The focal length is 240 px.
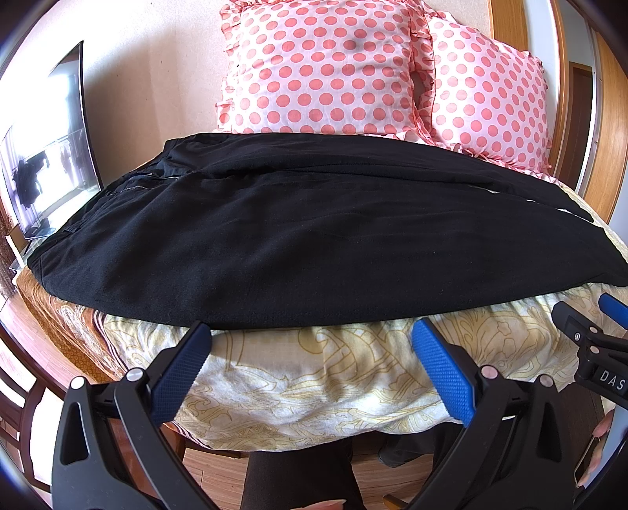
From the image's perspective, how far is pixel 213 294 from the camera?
0.118 metres

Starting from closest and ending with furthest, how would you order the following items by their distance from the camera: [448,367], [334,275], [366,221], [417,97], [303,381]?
1. [448,367]
2. [303,381]
3. [334,275]
4. [366,221]
5. [417,97]

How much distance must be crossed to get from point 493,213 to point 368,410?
0.719 ft

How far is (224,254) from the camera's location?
5.66 inches

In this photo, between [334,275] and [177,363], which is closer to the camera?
[177,363]

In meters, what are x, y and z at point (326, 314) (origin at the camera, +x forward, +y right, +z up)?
(0.113, 0.006, -0.028)

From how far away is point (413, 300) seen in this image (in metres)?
0.117

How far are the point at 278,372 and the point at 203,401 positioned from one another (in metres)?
0.069

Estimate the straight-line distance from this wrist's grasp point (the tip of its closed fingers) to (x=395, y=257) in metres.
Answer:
0.062

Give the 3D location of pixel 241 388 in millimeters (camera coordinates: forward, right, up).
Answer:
(114, -40, -73)

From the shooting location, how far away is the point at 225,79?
465 mm

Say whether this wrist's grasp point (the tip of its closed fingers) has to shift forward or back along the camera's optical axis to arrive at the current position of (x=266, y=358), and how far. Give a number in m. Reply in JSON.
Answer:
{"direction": "back", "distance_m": 0.025}

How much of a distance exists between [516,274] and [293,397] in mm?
169

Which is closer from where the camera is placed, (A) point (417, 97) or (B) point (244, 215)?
(B) point (244, 215)

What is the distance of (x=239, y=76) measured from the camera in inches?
16.69

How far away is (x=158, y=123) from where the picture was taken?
56.4 centimetres

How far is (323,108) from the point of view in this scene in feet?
1.406

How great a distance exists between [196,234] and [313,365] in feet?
0.398

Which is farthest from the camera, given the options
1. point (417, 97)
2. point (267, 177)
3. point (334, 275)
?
point (417, 97)

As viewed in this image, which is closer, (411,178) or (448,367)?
(448,367)

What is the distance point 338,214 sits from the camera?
0.181 m

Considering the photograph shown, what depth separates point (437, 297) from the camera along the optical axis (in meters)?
0.117

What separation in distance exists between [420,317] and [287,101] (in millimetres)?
479

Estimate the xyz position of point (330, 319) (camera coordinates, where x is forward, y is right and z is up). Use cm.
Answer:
(11.1, 0.8, -3.0)

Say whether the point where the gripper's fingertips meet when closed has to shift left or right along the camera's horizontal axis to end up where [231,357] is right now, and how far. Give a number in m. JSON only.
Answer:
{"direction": "left", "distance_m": 0.039}

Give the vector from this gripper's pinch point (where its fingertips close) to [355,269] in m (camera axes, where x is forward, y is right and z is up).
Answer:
(0.005, 0.024, 0.027)

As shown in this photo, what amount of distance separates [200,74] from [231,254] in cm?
66.5
